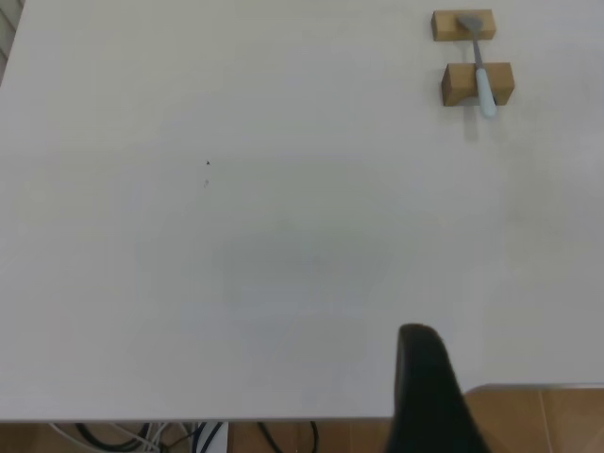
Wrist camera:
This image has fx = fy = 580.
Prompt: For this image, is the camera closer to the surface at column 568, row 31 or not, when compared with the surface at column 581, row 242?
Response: no

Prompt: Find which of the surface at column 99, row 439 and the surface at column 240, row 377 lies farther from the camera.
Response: the surface at column 99, row 439

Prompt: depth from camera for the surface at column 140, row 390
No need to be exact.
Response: 0.48 metres

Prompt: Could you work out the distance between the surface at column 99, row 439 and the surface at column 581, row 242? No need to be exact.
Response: 1.08 metres

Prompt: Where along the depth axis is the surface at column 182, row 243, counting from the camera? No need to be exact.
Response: 0.53 metres

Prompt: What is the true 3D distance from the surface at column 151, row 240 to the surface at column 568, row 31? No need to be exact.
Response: 0.49 metres

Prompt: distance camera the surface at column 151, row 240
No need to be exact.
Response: 0.53 metres

